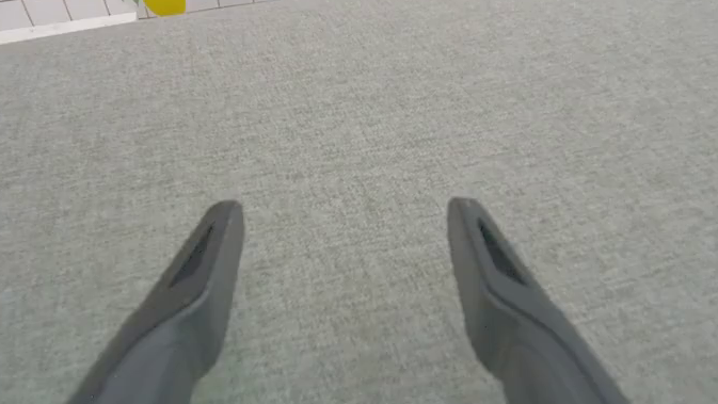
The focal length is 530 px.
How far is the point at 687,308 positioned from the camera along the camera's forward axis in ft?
0.377

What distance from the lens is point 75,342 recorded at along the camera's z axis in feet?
0.350

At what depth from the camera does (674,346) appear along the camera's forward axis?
0.109 metres

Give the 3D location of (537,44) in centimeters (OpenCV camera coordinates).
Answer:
(6.7, -6.0, 19.7)

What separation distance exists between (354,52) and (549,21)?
0.274 ft

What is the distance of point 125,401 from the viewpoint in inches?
2.58

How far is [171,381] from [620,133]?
14.2 cm

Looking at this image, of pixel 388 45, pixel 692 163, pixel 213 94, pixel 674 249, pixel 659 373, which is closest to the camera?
pixel 659 373

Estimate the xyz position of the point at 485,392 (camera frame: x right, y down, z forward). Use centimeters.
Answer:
(2.4, 3.6, 10.1)

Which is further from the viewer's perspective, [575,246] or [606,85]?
[606,85]

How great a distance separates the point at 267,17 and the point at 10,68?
106mm

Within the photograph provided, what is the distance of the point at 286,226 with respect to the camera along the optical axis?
129 mm

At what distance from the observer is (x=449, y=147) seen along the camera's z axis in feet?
0.498

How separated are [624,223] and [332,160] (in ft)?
0.252

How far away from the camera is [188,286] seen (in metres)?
0.083

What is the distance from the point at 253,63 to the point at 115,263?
97mm

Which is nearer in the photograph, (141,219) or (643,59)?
(141,219)

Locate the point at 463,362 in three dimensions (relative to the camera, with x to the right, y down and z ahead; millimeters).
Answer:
(21, 32, 105)

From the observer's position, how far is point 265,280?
0.118 meters

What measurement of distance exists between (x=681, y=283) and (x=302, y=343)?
85mm

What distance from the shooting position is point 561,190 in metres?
0.140

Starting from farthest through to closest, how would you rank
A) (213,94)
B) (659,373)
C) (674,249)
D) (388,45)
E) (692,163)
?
1. (388,45)
2. (213,94)
3. (692,163)
4. (674,249)
5. (659,373)

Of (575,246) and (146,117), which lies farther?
(146,117)
